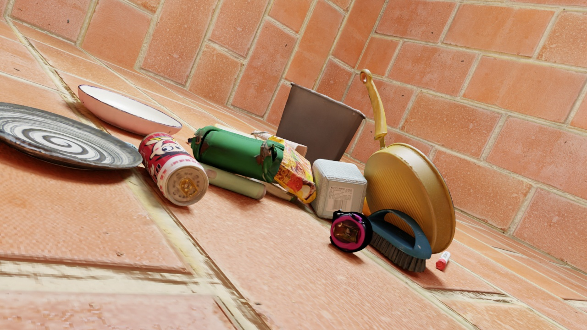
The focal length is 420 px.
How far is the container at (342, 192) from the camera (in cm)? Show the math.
Edge pixels: (330, 160), (330, 219)
Real size parallel to the image plane ≈ 10.8 cm
Size in pixels = 219 − 160 = 59 px
Depth = focal length × real size ÷ size in pixels = 420 × 10.8 ÷ 59 = 76.9 cm
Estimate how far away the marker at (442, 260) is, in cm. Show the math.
Edge pixels: (447, 251), (438, 269)
Real size parallel to the image plane ≈ 3.9 cm
Size in pixels = √((447 − 438)² + (269 − 251)²) = 20 px
Depth = focal length × real size ÷ size in pixels = 420 × 3.9 ÷ 20 = 81.9 cm
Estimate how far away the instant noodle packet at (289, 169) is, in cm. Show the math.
Edge pixels: (271, 135), (310, 202)
Real size parallel to the image plane ≈ 14.2 cm
Size in pixels = √((310 − 271)² + (202 − 135)²) = 78 px
Depth = focal length × real size ÷ size in pixels = 420 × 14.2 ÷ 78 = 76.5 cm
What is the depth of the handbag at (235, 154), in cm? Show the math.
Edge pixels: (188, 139), (280, 164)
Real size parallel to the image plane ≈ 14.6 cm
Size in pixels = √((280 − 188)² + (164 − 139)²) = 95 px
Depth = focal length × real size ÷ size in pixels = 420 × 14.6 ÷ 95 = 64.5 cm
